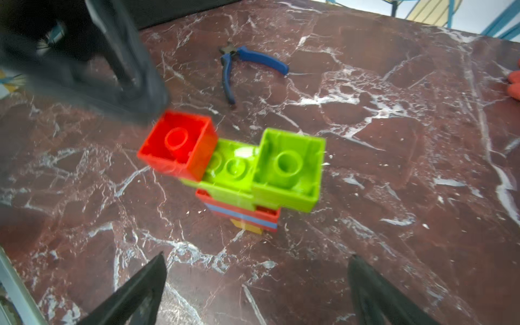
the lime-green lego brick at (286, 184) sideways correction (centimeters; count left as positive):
-1.4
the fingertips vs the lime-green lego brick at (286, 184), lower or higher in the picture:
lower
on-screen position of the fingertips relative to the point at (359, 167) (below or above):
below
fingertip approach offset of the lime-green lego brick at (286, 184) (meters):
0.013
